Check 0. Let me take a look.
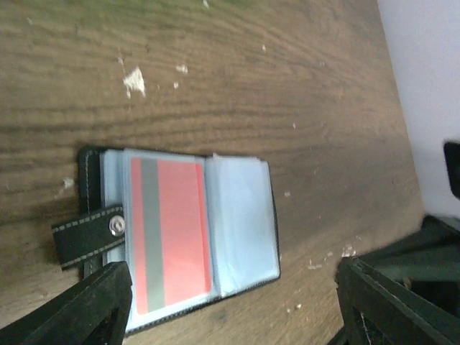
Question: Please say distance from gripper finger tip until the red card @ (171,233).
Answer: 8.3cm

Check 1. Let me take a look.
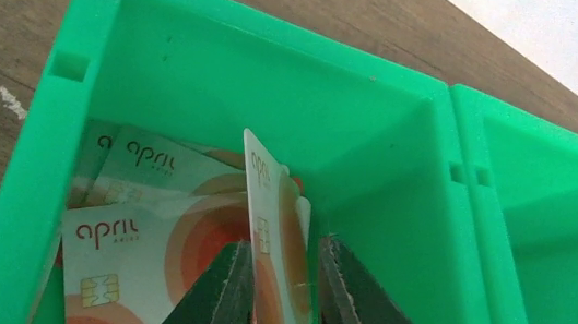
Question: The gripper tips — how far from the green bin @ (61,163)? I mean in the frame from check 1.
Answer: 5.1cm

